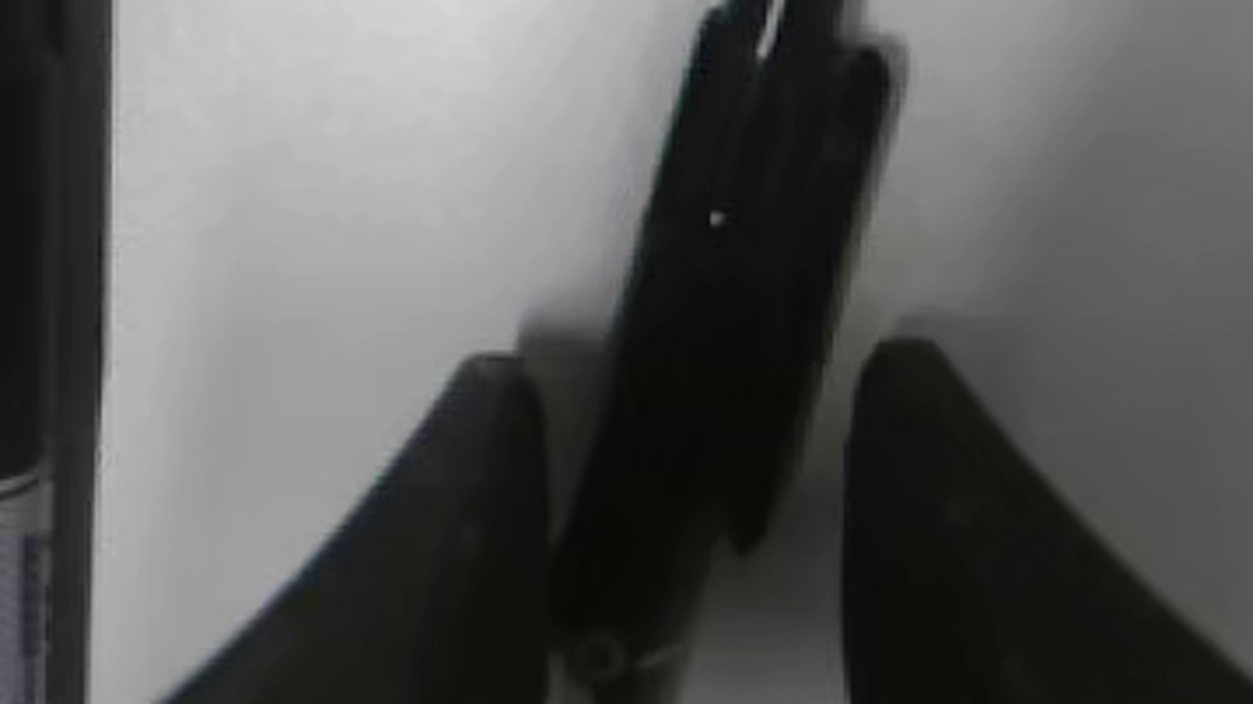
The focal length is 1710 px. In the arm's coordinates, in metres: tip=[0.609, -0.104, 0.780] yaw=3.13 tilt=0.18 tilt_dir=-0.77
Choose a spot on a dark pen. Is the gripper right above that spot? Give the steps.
Dark pen: at (729, 306)
Going straight down, the gripper lands at: (701, 490)
Error right in the picture ~ 0.003 m
Error up in the picture ~ 0.019 m
Picture right, in the arm's axes = (cos(yaw), sin(yaw)) = (cos(3.13), sin(3.13)) = (-1.000, 0.012)
Picture up, in the arm's axes = (-sin(yaw), cos(yaw)) = (-0.012, -1.000)
Move = error right * picture right + error up * picture up = 0.003 * (-1.000, 0.012) + 0.019 * (-0.012, -1.000) = (-0.003, -0.019) m
New position = tip + move = (0.609, -0.104) + (-0.003, -0.019) = (0.606, -0.123) m
Distance to move = sqrt((-0.003)**2 + (-0.019)**2) = 0.019 m
Lined up (within 0.02 m)? 0.019 < 0.02, so yes
